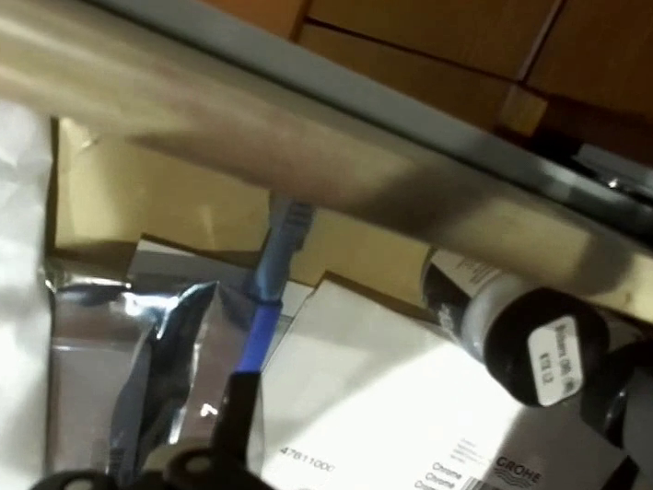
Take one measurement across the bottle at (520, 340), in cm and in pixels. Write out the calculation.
Real span ~ 5.1 cm
Opposite edges: (426, 304), (594, 368)
Apparent span = sqrt((594 - 426)**2 + (368 - 304)**2) = 180 px
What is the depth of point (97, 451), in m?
0.191
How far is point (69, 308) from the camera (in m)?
0.171
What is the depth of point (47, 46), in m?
0.088
